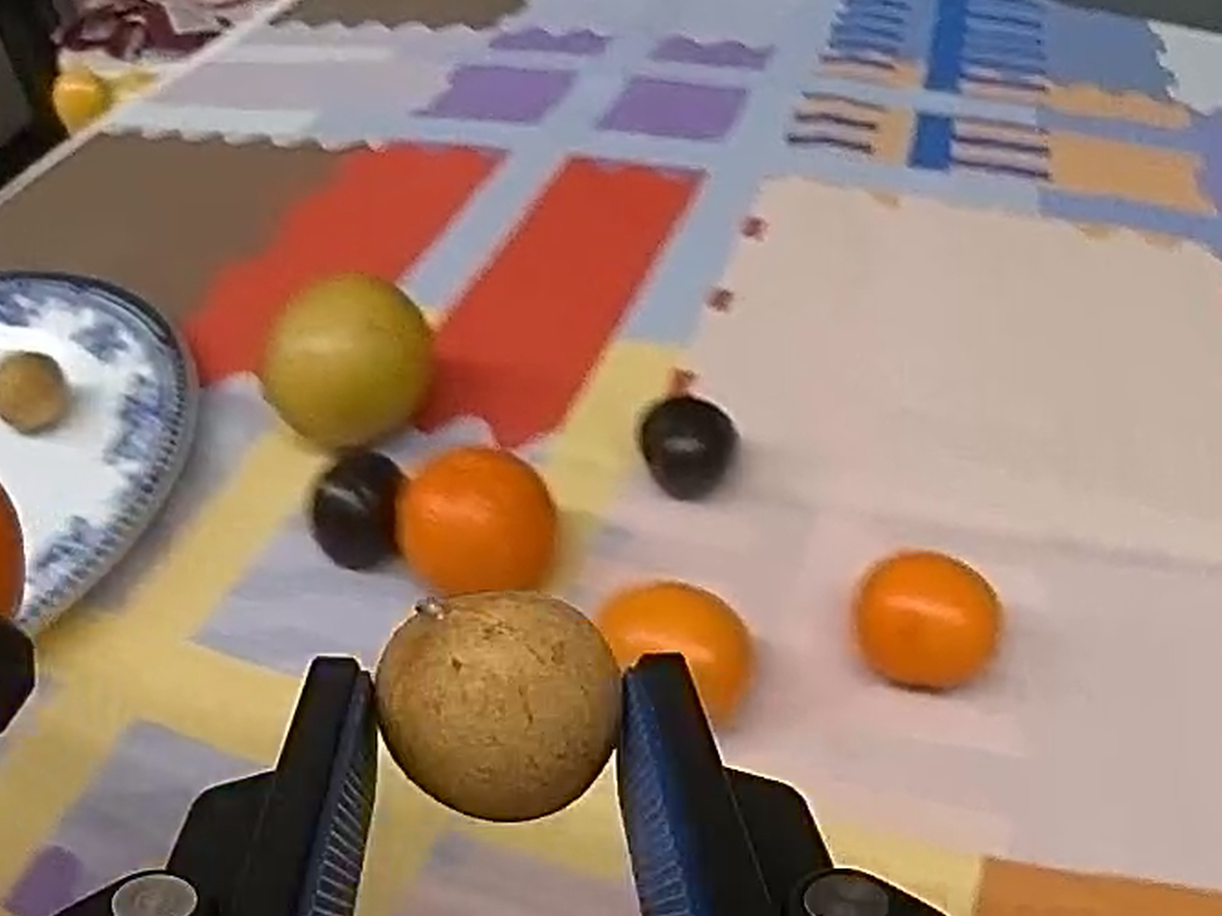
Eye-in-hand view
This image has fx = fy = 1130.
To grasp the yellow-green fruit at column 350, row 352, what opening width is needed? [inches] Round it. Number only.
2
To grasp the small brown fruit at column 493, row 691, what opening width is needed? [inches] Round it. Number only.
1
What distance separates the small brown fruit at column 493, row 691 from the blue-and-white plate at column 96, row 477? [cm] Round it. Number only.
25
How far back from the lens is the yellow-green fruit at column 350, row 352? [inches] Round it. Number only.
12
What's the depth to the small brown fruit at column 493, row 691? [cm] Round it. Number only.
11
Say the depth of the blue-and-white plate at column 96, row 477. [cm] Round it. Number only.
32
